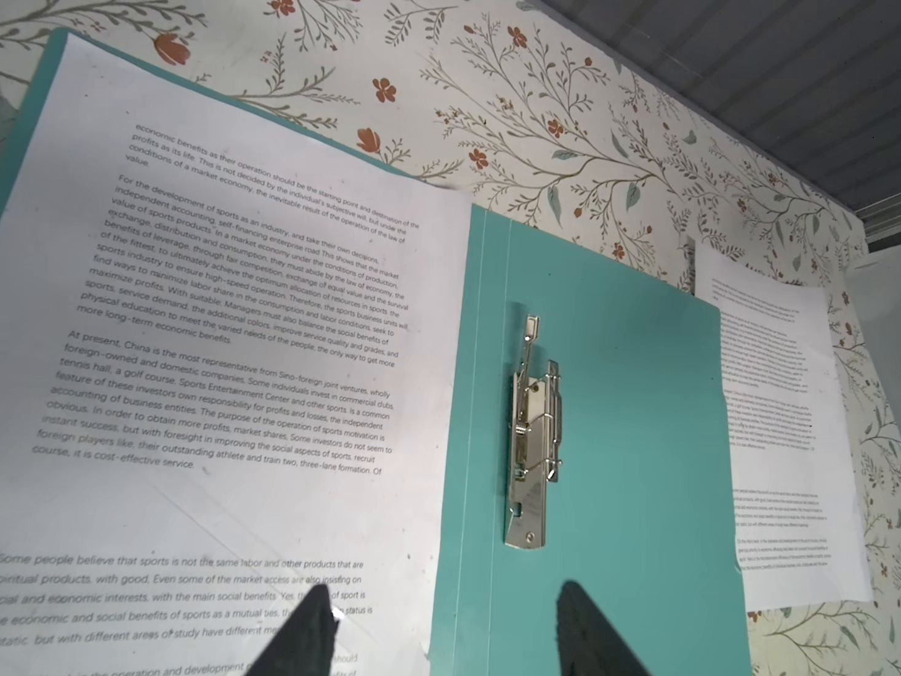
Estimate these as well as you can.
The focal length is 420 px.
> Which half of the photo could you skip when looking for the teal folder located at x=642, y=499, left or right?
left
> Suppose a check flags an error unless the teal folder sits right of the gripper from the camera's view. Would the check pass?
yes
